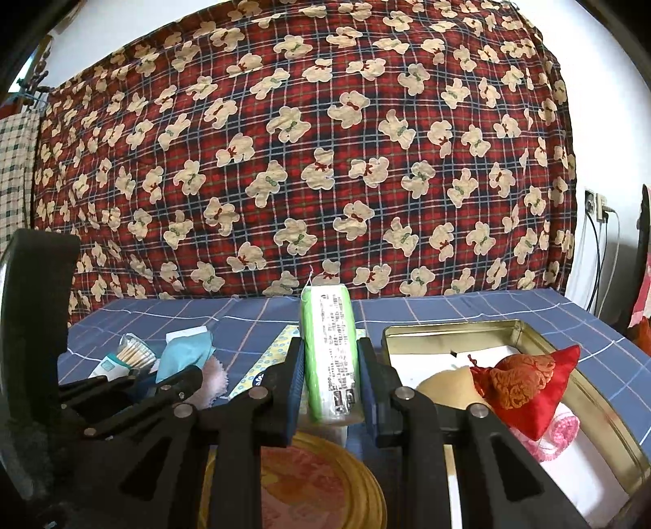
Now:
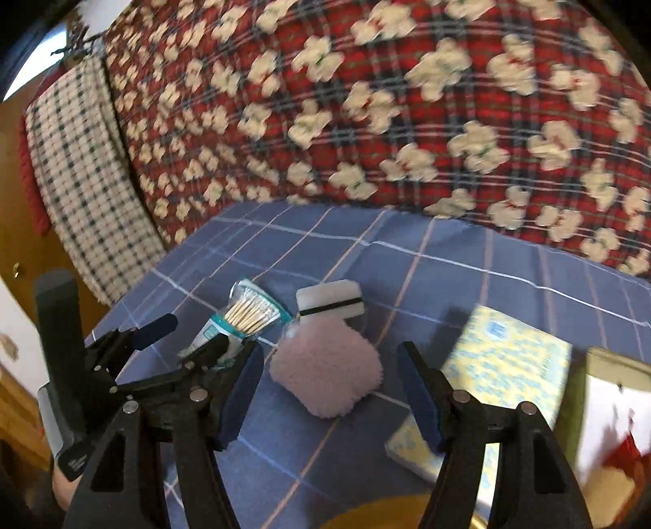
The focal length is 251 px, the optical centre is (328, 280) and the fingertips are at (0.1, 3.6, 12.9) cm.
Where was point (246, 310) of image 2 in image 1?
[132, 352]
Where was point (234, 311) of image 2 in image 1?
[123, 352]
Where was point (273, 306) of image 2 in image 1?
[150, 351]
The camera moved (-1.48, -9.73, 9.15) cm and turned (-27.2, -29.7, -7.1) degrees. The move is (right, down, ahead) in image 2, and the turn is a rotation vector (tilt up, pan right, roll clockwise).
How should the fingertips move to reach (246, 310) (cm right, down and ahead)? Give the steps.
Match in image 1: (132, 352)
Lens distortion: too large to triangulate
Estimated depth ≈ 22.8 cm
Right of the camera ≈ -7.8 cm
Down from the camera ≈ 2.9 cm
From the fingertips = (right, down, depth) − fingertips = (-7.8, 2.9, 22.8) − (0.1, 3.6, 12.9) = (-7.9, -0.7, 9.9) cm
If I closed now, would that point be between the fingertips? no
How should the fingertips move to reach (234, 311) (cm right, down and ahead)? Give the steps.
Match in image 1: (123, 352)
Lens distortion: too large to triangulate
Estimated depth ≈ 22.6 cm
Right of the camera ≈ -9.0 cm
Down from the camera ≈ 3.0 cm
From the fingertips = (right, down, depth) − fingertips = (-9.0, 3.0, 22.6) − (0.1, 3.6, 12.9) = (-9.1, -0.6, 9.7) cm
If I closed now, would that point be between the fingertips? no
